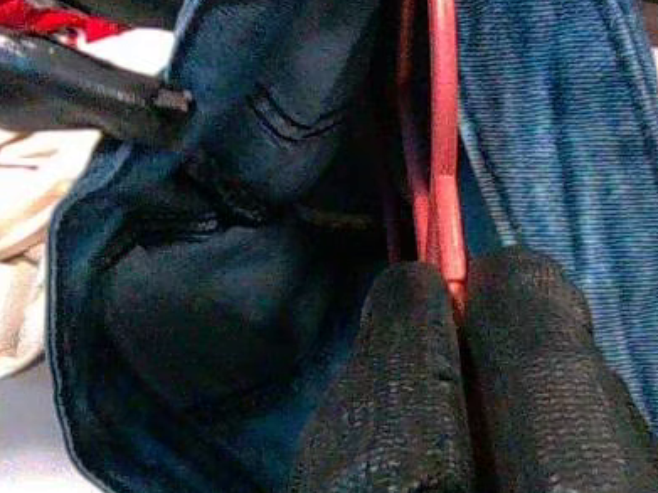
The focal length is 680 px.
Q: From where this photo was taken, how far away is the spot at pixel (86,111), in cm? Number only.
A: 15.0
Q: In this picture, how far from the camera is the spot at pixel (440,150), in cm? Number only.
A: 11.0
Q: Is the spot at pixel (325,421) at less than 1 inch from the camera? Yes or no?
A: no
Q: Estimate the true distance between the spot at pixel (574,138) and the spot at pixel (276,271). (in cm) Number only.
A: 12.0
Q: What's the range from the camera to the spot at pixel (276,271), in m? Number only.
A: 0.220
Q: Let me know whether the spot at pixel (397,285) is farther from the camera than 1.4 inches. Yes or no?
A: yes
